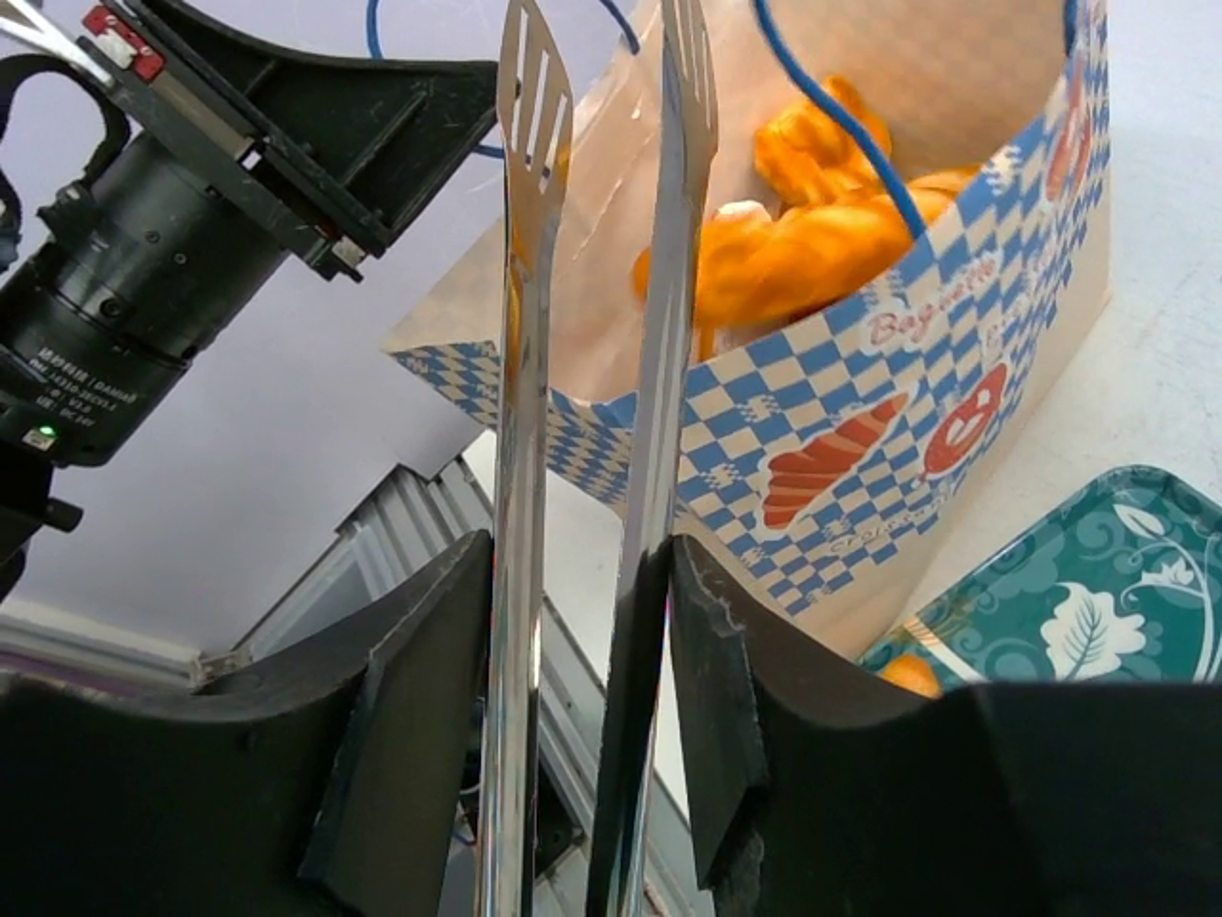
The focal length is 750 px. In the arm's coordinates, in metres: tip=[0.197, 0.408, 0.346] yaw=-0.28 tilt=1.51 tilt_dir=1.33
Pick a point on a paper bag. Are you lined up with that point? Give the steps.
Paper bag: at (902, 390)
Going straight down, the gripper lands at: (937, 814)
Offset right in the image ≈ 0.056 m, ignoring height (the point only appears left of the landing spot because of the viewpoint)
Offset up in the image ≈ 0.099 m
Image right, in the arm's axes = (cos(yaw), sin(yaw)) = (cos(-0.28), sin(-0.28)) = (0.961, -0.276)
Image up, in the arm's axes = (-sin(yaw), cos(yaw)) = (0.276, 0.961)
Move = offset right × image right + offset up × image up = 0.056 × (0.961, -0.276) + 0.099 × (0.276, 0.961) = (0.081, 0.080) m
Goal = tip + move = (0.197, 0.408) + (0.081, 0.080) = (0.278, 0.488) m
Length of the move = √(0.081² + 0.080²) = 0.114 m
Lined up (within 0.02 m)? 0.114 ≥ 0.02, so no
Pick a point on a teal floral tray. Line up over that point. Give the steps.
Teal floral tray: at (1104, 593)
Going straight down, the gripper lands at: (937, 814)
Offset right in the image ≈ 0.104 m
Offset up in the image ≈ 0.093 m
Image right, in the arm's axes = (cos(yaw), sin(yaw)) = (cos(-0.28), sin(-0.28)) = (0.961, -0.276)
Image up, in the arm's axes = (-sin(yaw), cos(yaw)) = (0.276, 0.961)
Move = offset right × image right + offset up × image up = 0.104 × (0.961, -0.276) + 0.093 × (0.276, 0.961) = (0.126, 0.061) m
Goal = tip + move = (0.197, 0.408) + (0.126, 0.061) = (0.323, 0.469) m
Length of the move = √(0.126² + 0.061²) = 0.140 m
Lined up before moving (within 0.02 m)? 0.140 ≥ 0.02, so no
